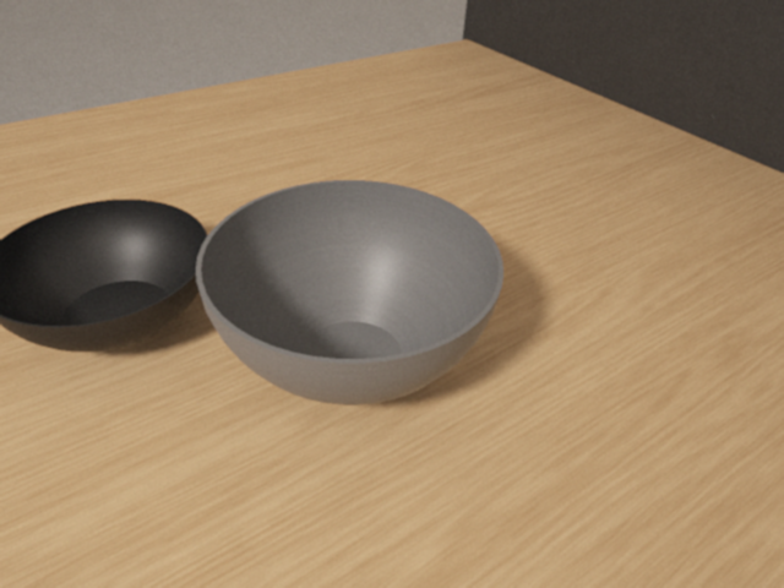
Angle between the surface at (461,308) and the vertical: 33°
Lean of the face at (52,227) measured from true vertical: 12°
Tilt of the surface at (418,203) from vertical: 5°
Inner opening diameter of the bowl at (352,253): 0.190 m
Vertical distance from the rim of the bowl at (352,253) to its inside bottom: 0.094 m
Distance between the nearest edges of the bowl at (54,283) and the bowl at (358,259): 0.019 m
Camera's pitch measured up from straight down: 50°
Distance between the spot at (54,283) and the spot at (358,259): 0.241 m
